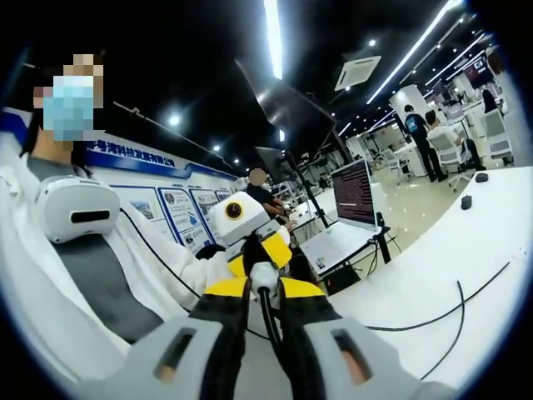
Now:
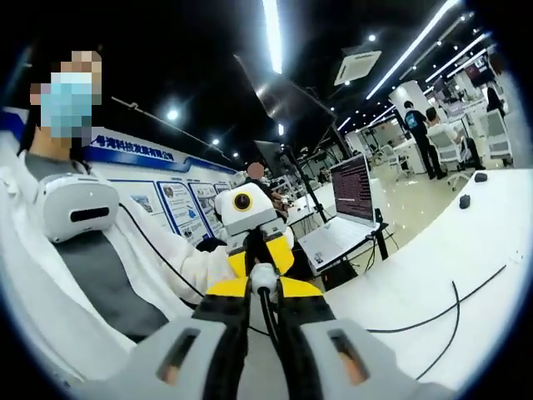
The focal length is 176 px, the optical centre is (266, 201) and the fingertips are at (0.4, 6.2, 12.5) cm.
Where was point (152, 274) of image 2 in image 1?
[152, 280]
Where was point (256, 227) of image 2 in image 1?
[252, 232]
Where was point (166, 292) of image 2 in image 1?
[165, 299]
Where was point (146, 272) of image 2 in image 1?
[146, 277]
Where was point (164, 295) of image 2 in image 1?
[164, 301]
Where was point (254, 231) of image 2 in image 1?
[251, 236]
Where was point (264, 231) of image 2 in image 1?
[260, 234]
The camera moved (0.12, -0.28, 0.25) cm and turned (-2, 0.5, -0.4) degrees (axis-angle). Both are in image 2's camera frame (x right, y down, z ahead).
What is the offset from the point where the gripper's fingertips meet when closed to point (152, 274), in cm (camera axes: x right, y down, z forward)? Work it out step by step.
Match in image 1: (152, 280)
Lens distortion: too large to triangulate
Estimated depth ≈ 25.4 cm
Right of the camera ≈ -21.1 cm
Down from the camera ≈ 13.5 cm
From the fingertips = (right, down, depth) - fingertips = (-21.1, 13.5, 25.4) - (0.4, 6.2, 12.5) = (-21.5, 7.3, 12.9) cm
Between the fingers? no
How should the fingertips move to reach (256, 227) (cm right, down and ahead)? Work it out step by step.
Match in image 1: (252, 232)
Lens distortion: small
Corrected for the turn = (252, 232) rotated by (2, -0.5, 0.4) degrees = (250, 226)
Shift in x = 250 - 256 = -6 px, too small to triangulate
Estimated depth ≈ 25.3 cm
Right of the camera ≈ -1.6 cm
Down from the camera ≈ 3.8 cm
From the fingertips = (right, down, depth) - fingertips = (-1.6, 3.8, 25.3) - (0.4, 6.2, 12.5) = (-2.0, -2.4, 12.8) cm
Between the fingers? no
